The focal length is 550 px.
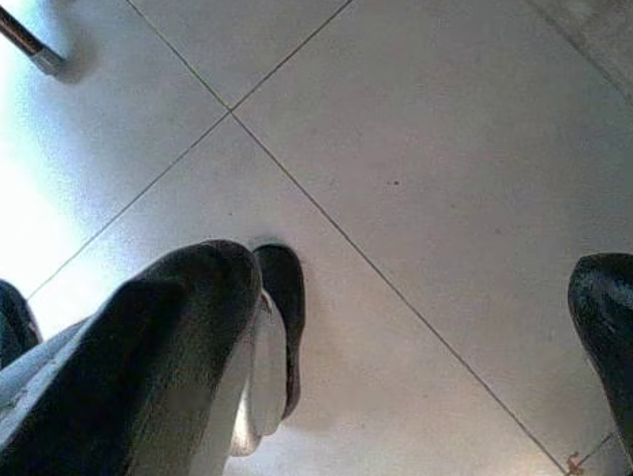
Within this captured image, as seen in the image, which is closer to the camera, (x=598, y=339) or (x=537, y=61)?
(x=598, y=339)

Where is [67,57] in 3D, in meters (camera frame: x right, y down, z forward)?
(-0.290, -0.211, 0.659)

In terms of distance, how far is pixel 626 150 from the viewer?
24.49 inches

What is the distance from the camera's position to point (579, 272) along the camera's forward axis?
0.308ft

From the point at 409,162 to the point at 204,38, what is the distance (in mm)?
274

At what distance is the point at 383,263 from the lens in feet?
2.106

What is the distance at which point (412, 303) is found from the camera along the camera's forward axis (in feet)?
2.106

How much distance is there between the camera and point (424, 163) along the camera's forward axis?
0.634 metres

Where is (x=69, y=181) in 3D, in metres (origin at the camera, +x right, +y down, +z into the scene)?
(-0.283, -0.066, 0.659)

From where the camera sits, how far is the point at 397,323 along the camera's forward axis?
0.644m

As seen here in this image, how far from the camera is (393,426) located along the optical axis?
65.2cm

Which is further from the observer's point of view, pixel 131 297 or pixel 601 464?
pixel 601 464

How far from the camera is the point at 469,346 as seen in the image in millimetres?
640

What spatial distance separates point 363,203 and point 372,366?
0.190m

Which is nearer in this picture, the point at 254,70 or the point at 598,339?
the point at 598,339

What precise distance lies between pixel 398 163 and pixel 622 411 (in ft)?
1.856

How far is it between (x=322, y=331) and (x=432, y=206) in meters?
0.194

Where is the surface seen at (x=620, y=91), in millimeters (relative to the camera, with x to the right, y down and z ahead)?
(360, -173, 617)

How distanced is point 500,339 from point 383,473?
0.685 feet

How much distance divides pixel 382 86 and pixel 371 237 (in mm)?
176

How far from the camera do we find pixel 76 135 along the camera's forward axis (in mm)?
656
